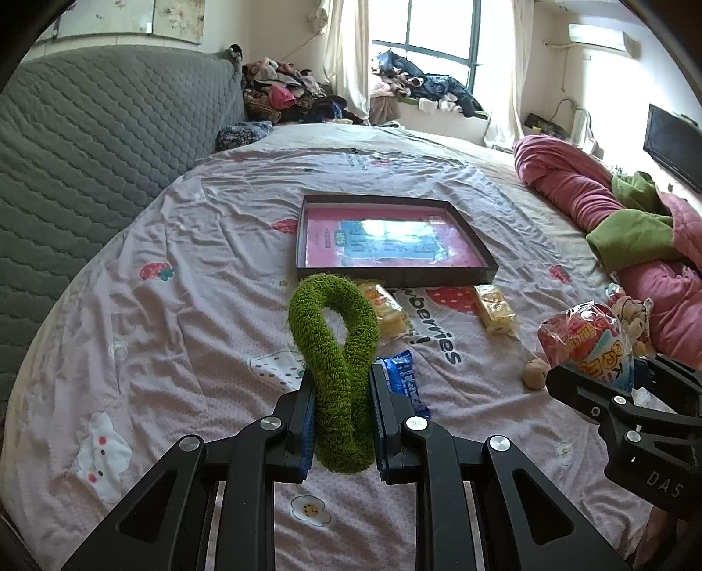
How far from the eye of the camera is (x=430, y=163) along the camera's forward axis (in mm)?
822

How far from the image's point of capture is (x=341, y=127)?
1.333 meters

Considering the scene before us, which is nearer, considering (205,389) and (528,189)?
(205,389)

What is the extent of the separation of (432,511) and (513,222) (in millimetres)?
687

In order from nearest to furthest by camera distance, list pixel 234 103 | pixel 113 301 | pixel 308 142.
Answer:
pixel 113 301 < pixel 308 142 < pixel 234 103

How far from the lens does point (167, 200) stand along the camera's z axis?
51.6 cm

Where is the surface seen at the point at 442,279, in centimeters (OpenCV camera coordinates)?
(13.5, -3.1, 36.9)

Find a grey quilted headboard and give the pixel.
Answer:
(88, 145)

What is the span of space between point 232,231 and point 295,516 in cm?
44.1

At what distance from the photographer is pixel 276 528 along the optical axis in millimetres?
147

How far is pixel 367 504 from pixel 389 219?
462mm

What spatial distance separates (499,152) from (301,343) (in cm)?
188.5

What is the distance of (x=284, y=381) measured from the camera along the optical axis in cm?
24.2

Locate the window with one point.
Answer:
(442, 28)

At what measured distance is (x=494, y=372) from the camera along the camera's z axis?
25.9 cm

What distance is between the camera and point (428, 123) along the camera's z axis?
2322 mm

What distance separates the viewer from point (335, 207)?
51.6 centimetres

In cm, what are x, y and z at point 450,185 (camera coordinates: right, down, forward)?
(28.6, -32.0, 66.3)

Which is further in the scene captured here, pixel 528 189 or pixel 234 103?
pixel 234 103
